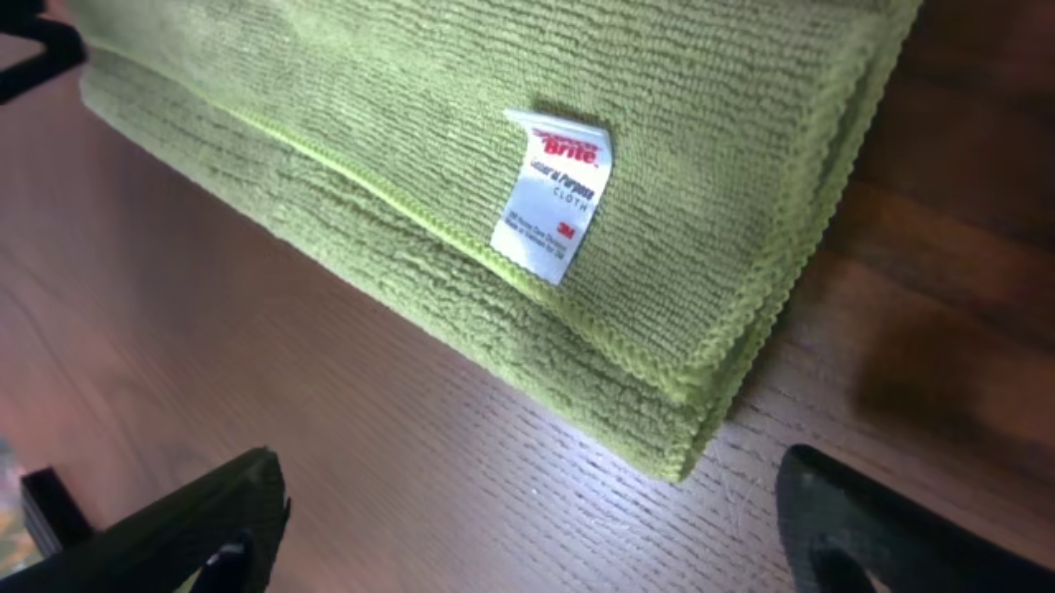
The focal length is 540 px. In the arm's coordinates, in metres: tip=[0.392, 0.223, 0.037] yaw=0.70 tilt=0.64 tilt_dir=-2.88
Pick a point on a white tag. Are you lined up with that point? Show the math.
White tag: pixel (566, 170)
Spot straight below the gripper: (629, 405)
Error right in the image ≈ -0.009 m
Error up in the image ≈ 0.057 m
Image right, in the arm's axes = (cos(yaw), sin(yaw)) = (cos(0.70), sin(0.70)) = (0.765, 0.644)
Image up, in the arm's axes = (-sin(yaw), cos(yaw)) = (-0.644, 0.765)
Move = error right * image right + error up * image up = -0.009 * (0.765, 0.644) + 0.057 * (-0.644, 0.765) = (-0.044, 0.038) m
New position = tip + move = (0.392, 0.223) + (-0.044, 0.038) = (0.348, 0.261) m
Length of the move = sqrt((-0.044)^2 + 0.038^2) = 0.058 m
Lined up (within 0.02 m)? 0.058 >= 0.02, so no
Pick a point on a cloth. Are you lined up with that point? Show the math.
Cloth: pixel (694, 246)
Spot straight below the gripper: (629, 405)
Error right in the image ≈ 0.018 m
Error up in the image ≈ 0.042 m
Image right, in the arm's axes = (cos(yaw), sin(yaw)) = (cos(0.70), sin(0.70)) = (0.765, 0.644)
Image up, in the arm's axes = (-sin(yaw), cos(yaw)) = (-0.644, 0.765)
Move = error right * image right + error up * image up = 0.018 * (0.765, 0.644) + 0.042 * (-0.644, 0.765) = (-0.013, 0.044) m
New position = tip + move = (0.392, 0.223) + (-0.013, 0.044) = (0.379, 0.267) m
Length of the move = sqrt((-0.013)^2 + 0.044^2) = 0.046 m
Lined up (within 0.02 m)? 0.046 >= 0.02, so no
